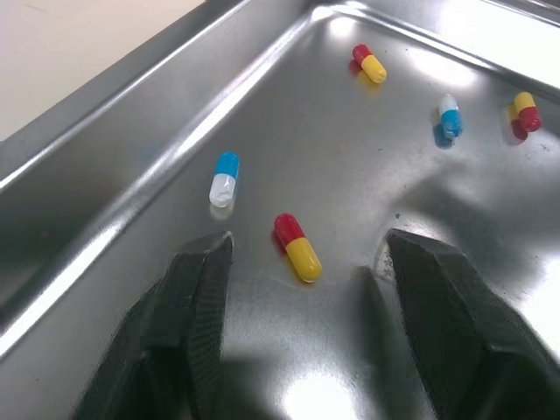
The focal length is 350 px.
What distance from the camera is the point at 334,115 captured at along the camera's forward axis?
14.0cm

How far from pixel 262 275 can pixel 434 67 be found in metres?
0.138

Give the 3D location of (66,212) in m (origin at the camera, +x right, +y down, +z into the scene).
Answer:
(-0.059, 0.000, 0.093)

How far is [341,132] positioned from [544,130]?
96 millimetres

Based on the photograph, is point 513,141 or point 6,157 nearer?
point 6,157

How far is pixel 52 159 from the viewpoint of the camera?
0.294 feet

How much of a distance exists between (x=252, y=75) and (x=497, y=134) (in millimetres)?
107

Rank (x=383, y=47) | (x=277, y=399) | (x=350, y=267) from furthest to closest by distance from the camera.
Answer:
(x=383, y=47) → (x=350, y=267) → (x=277, y=399)

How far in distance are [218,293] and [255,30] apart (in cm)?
11.4

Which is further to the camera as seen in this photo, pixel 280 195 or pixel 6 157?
pixel 280 195

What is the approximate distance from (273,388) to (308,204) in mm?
56

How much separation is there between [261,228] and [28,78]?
0.107m

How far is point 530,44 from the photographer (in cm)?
16.7

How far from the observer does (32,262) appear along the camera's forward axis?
0.287 feet

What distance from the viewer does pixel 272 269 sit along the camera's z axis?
3.99 inches

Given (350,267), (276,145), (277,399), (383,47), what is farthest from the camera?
(383,47)

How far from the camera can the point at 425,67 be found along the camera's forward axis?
6.58 inches

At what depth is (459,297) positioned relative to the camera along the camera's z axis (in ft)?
0.220

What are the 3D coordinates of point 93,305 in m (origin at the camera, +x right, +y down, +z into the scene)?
(-0.049, 0.025, 0.089)

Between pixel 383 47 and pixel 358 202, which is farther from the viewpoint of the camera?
pixel 383 47

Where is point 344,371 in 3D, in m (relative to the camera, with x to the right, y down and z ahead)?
(0.016, 0.041, 0.088)

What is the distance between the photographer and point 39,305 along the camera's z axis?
0.087 meters

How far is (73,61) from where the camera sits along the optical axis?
136 millimetres
